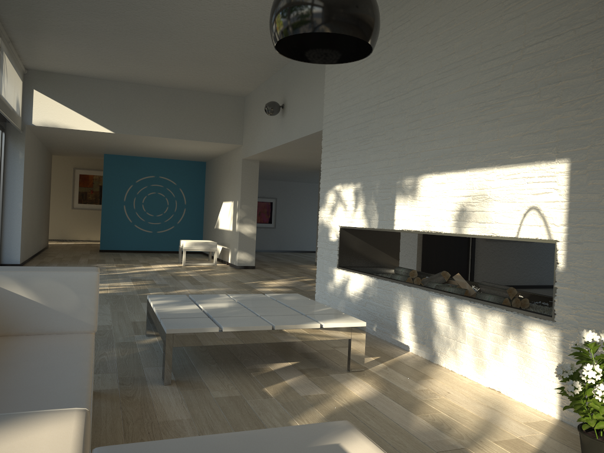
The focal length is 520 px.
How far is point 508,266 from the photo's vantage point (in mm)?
8037

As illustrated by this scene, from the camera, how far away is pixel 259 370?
3.18 m

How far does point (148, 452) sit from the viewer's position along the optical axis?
123 centimetres

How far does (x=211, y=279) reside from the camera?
7.63 meters

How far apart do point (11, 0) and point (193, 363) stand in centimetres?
443

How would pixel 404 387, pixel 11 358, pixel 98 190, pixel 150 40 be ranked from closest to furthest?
pixel 11 358, pixel 404 387, pixel 150 40, pixel 98 190

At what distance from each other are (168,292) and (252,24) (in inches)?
126

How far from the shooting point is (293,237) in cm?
1447

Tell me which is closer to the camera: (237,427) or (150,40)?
(237,427)

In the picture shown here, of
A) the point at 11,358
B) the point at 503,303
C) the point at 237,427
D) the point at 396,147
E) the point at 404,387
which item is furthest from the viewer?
the point at 396,147

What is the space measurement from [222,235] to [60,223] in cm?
681

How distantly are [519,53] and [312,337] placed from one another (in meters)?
2.01

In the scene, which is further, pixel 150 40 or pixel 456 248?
pixel 456 248

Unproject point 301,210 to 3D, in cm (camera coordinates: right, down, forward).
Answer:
(-1, -26, 1454)

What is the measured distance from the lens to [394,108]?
4.17 metres

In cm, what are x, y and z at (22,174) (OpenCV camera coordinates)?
(-429, -69, 803)

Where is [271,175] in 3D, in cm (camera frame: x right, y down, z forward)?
(-75, -107, 1259)

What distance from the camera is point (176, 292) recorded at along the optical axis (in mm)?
6177

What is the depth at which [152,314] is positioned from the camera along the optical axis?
140 inches

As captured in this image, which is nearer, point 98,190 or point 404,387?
point 404,387

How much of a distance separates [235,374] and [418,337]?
1.39 meters

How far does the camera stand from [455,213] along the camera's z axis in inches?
134

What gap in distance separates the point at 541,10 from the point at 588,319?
1623 millimetres
